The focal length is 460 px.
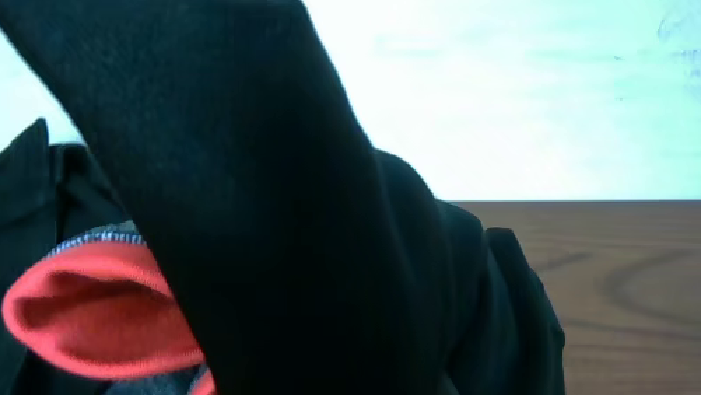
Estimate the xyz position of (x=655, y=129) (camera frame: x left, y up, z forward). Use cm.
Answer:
(-25.3, 5.6, 37.3)

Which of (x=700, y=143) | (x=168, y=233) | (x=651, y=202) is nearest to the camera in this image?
(x=168, y=233)

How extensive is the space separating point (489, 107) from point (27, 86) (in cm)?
36.1

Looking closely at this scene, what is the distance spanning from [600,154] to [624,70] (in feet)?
0.26

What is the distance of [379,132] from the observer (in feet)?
1.23

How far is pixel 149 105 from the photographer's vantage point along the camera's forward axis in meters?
0.06

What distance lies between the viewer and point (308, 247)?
2.67 inches

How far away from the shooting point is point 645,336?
12.67 inches

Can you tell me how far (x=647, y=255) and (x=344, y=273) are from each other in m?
0.40

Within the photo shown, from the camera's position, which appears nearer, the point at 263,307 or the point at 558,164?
the point at 263,307

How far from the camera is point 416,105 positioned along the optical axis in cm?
35.8

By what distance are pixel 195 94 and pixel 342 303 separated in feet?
0.12

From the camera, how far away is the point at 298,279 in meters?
0.07

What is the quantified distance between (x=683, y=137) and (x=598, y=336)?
7.53 inches

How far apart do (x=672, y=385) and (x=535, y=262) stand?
4.63 inches

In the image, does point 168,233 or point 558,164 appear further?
point 558,164

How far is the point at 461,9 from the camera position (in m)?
0.31

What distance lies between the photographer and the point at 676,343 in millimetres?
319

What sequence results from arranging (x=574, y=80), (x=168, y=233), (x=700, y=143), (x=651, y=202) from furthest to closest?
(x=651, y=202) → (x=700, y=143) → (x=574, y=80) → (x=168, y=233)

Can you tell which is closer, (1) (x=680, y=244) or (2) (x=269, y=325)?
(2) (x=269, y=325)

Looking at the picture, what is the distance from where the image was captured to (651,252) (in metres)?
0.38

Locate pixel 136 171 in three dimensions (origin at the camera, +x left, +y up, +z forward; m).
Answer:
(0.029, 0.003, 0.061)

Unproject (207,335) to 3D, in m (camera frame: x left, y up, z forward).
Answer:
(0.021, -0.020, 0.066)
